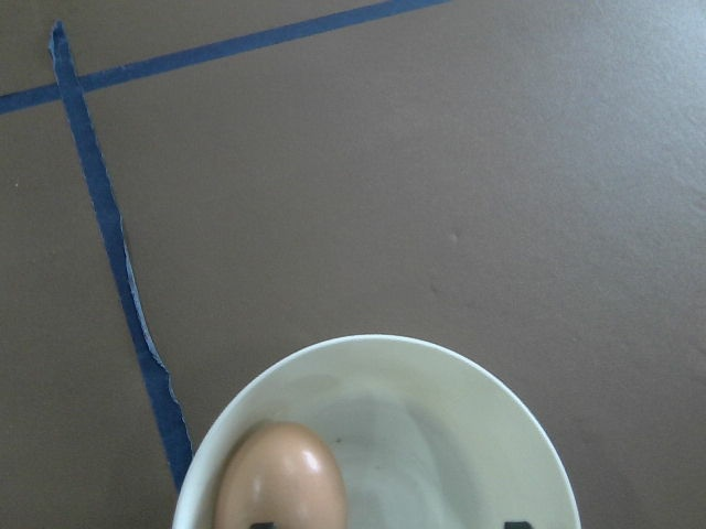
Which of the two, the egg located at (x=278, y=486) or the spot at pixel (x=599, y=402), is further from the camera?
spot at pixel (x=599, y=402)

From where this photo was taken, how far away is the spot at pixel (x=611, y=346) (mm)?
228

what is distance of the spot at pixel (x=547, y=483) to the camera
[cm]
17.3

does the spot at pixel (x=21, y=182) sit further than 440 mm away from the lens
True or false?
False

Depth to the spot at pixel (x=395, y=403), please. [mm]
197

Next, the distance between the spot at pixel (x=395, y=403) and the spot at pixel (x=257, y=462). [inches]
2.3

